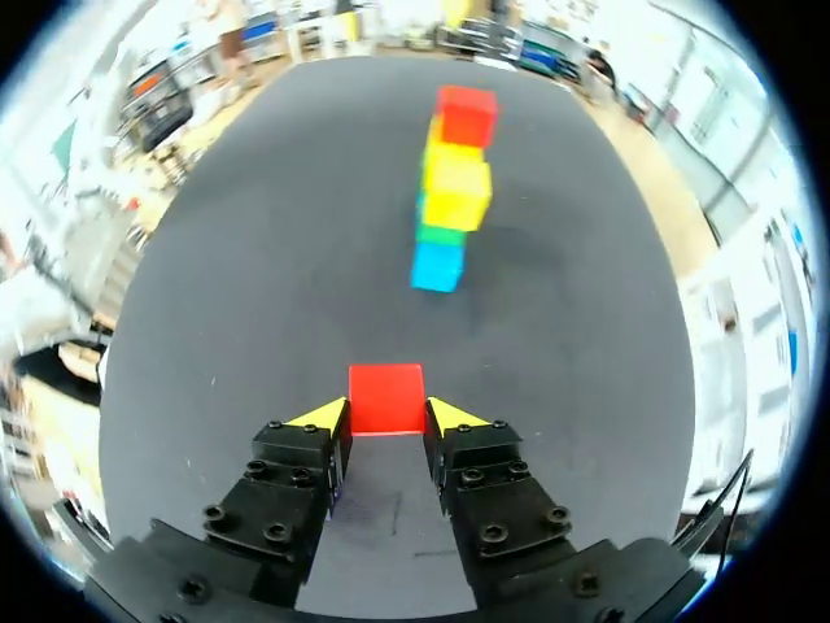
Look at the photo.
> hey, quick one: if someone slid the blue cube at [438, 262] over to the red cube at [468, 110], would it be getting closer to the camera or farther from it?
closer
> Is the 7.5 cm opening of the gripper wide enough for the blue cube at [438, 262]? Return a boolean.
true
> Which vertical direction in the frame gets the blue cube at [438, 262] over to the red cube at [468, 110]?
up
